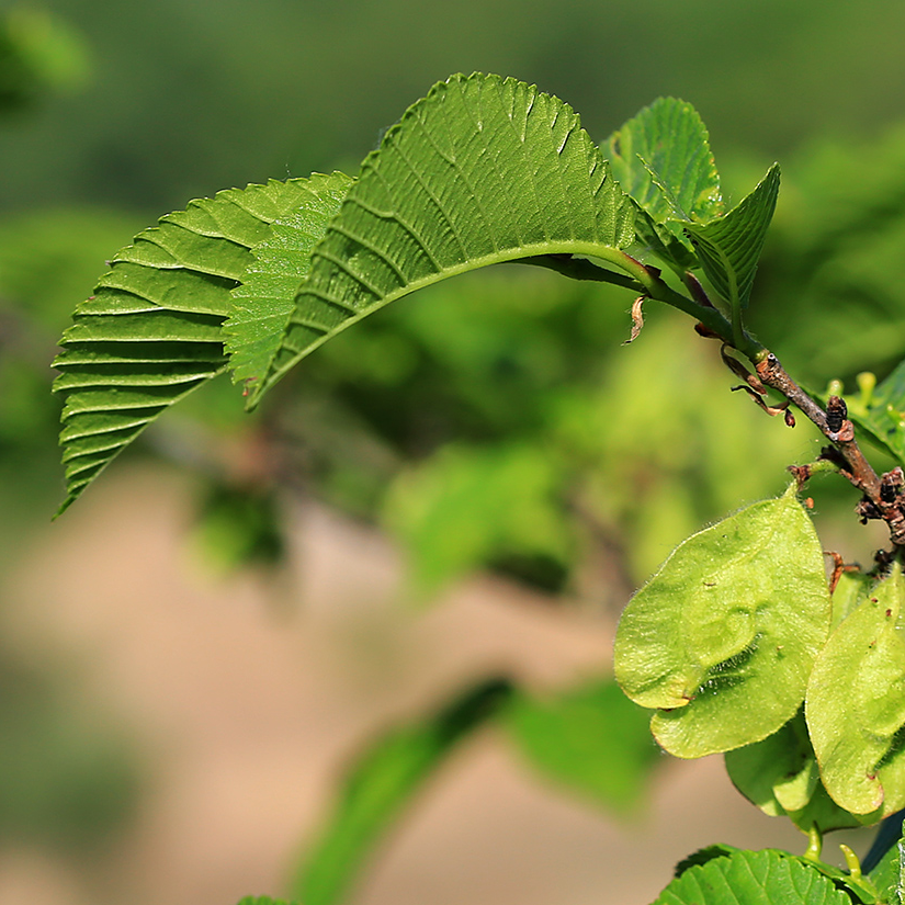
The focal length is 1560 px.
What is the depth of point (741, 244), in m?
0.164
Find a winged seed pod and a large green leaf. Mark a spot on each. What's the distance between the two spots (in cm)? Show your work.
Winged seed pod: pixel (727, 630), depth ≈ 17.0 cm
Large green leaf: pixel (460, 205), depth ≈ 15.7 cm
Gap in the image plane ≈ 5.2 cm
Depth gap = 17.0 − 15.7 = 1.3 cm
Distance = √(gap in the image plane² + depth gap²) = √(5.2² + 1.3²) = 5.4 cm
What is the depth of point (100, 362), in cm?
16.7
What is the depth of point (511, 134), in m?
0.157
